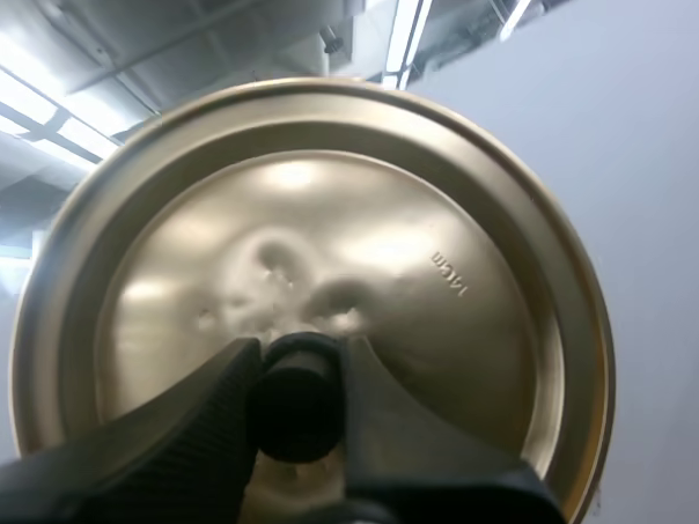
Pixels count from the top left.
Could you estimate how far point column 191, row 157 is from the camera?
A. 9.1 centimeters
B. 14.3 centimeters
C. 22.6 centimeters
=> B. 14.3 centimeters
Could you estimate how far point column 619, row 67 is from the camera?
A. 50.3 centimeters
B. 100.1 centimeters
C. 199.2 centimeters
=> A. 50.3 centimeters
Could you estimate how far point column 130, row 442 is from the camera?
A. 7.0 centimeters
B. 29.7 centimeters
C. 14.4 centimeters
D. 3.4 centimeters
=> A. 7.0 centimeters
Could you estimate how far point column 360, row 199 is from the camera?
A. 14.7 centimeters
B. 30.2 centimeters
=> A. 14.7 centimeters
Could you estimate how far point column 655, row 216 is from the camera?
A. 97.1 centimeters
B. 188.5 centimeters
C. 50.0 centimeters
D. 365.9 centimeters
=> C. 50.0 centimeters
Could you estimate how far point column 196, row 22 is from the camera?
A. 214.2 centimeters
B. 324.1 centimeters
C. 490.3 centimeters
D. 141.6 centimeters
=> A. 214.2 centimeters
